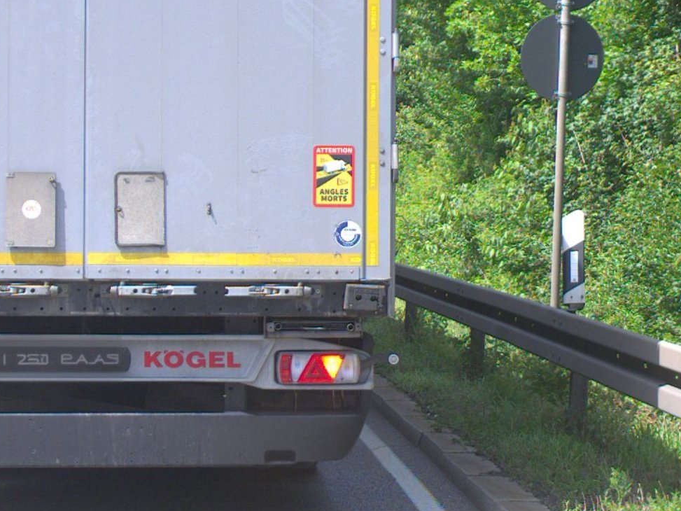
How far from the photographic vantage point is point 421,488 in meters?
12.2

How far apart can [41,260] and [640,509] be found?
2909mm

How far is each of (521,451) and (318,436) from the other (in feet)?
10.0

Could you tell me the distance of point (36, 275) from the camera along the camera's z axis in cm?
972

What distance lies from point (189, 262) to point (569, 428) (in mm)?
4561

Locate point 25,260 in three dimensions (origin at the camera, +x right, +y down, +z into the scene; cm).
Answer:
(-128, 2, 973)

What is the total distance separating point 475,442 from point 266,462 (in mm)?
3529

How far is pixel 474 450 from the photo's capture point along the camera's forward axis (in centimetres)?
1313

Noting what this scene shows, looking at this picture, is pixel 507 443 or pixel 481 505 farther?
pixel 507 443

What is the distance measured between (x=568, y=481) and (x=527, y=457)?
45.4 inches

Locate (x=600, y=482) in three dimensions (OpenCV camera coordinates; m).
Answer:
(1.23, 1.07, 11.41)

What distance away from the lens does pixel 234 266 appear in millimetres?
9710

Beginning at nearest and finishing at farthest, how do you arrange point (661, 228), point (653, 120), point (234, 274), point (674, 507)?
1. point (234, 274)
2. point (674, 507)
3. point (661, 228)
4. point (653, 120)

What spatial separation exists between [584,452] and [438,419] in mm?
2574

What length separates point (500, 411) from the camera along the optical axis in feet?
50.1

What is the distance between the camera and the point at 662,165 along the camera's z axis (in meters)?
20.7

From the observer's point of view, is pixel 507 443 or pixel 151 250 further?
pixel 507 443

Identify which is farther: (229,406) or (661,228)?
(661,228)

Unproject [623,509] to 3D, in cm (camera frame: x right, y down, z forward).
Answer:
(124, 111, 1062)

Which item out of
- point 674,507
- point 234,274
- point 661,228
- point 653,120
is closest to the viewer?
point 234,274

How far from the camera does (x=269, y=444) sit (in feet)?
32.4

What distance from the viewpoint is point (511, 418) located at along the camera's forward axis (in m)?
13.8

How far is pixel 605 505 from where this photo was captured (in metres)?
10.8
